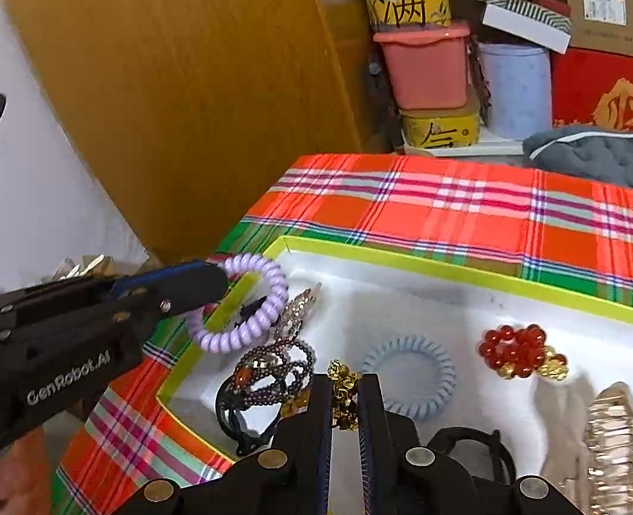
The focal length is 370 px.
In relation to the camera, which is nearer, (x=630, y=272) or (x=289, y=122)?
(x=630, y=272)

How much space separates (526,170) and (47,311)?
37.6 centimetres

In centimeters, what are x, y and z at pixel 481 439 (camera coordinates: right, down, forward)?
(7.8, 8.5, 14.7)

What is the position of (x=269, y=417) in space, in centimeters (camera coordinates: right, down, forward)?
(-2.9, 9.3, 20.2)

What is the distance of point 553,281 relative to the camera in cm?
21.3

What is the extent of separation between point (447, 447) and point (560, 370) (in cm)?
7.5

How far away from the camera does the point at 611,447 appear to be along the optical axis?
95 mm

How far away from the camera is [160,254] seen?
3.926 feet

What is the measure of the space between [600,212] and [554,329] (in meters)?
0.138

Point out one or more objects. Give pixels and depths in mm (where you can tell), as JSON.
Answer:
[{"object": "black band", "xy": [474, 446]}, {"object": "grey cushion", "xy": [601, 154], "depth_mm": 597}, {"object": "clear hair clip", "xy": [617, 455]}, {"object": "blue spiral tie", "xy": [413, 373]}, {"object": "wooden wardrobe", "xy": [176, 59], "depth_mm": 633}, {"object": "plaid-covered table", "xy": [583, 214], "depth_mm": 244}]

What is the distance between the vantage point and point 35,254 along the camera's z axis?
828 millimetres

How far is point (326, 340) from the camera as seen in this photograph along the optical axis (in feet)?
0.763

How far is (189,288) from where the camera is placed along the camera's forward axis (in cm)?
16.2

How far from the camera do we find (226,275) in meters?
0.180

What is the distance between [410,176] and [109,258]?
2.569 feet

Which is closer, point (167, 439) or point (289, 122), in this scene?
point (167, 439)

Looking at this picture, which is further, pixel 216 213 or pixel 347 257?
pixel 216 213

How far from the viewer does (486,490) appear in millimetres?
61
